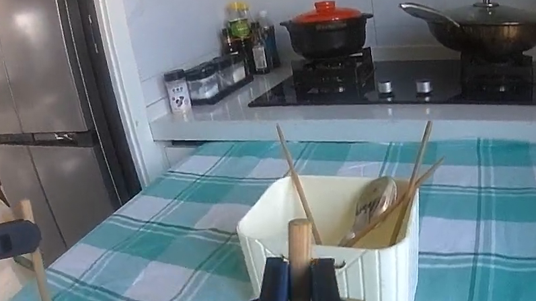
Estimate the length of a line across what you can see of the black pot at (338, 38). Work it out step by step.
True span ≈ 20.0 cm
Opposite edges: (290, 41), (365, 33)
Span in pixels = √((365 - 290)² + (41 - 33)²) = 75 px
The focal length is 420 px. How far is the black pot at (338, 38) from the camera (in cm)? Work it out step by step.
Depth = focal length · true span / span in pixels = 420 · 20.0 / 75 = 112.0 cm
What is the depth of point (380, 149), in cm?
79.6
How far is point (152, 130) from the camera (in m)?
1.039
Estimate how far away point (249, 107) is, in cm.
101.2
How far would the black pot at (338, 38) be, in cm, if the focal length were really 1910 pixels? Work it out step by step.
Depth = focal length · true span / span in pixels = 1910 · 20.0 / 75 = 509.3 cm
